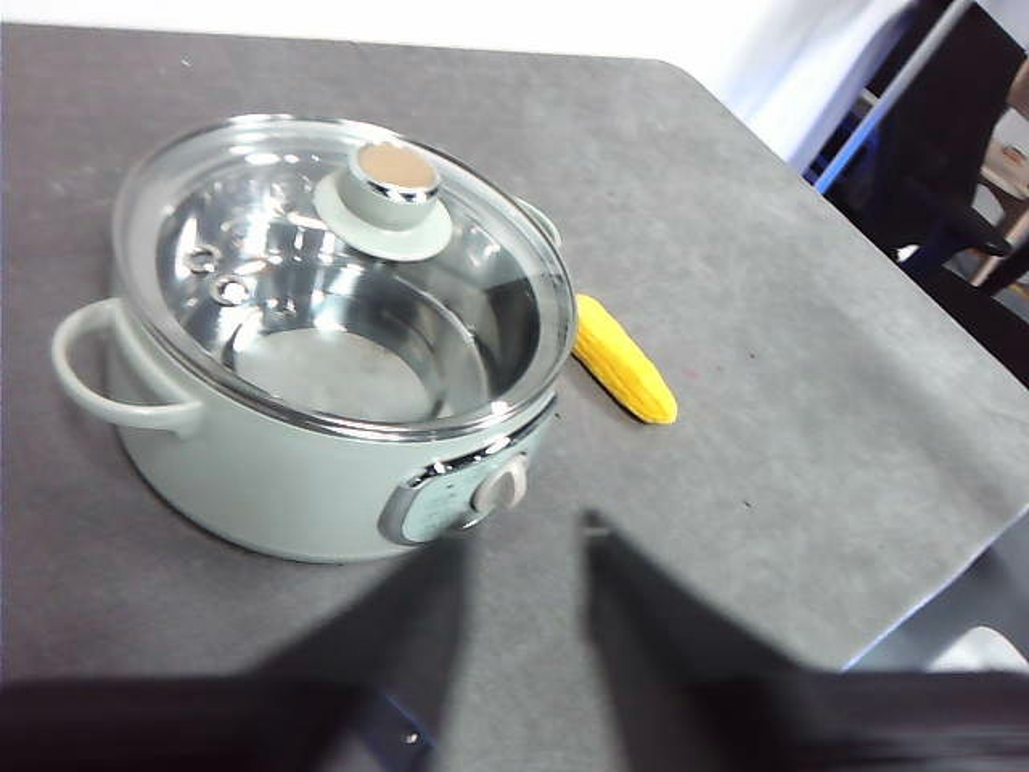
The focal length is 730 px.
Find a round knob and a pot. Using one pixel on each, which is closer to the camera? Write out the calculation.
Round knob: at (502, 489), depth ~ 38.7 cm
Pot: at (338, 317), depth ~ 48.8 cm
Compare the depths: 38.7 < 48.8
Closer: round knob
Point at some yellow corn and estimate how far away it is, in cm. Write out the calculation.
Location: (605, 346)
Opposite edges: (600, 381), (637, 347)
Apparent size = sqrt((637 - 600)**2 + (381 - 347)**2) = 50 px
Real size ~ 4.0 cm
Depth = focal length * real size / apparent size = 730 * 4.0 / 50 = 58.4 cm
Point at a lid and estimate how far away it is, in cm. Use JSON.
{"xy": [333, 272], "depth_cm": 46.9}
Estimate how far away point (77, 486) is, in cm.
39.5
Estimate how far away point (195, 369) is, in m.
0.309
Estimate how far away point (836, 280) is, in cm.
85.7
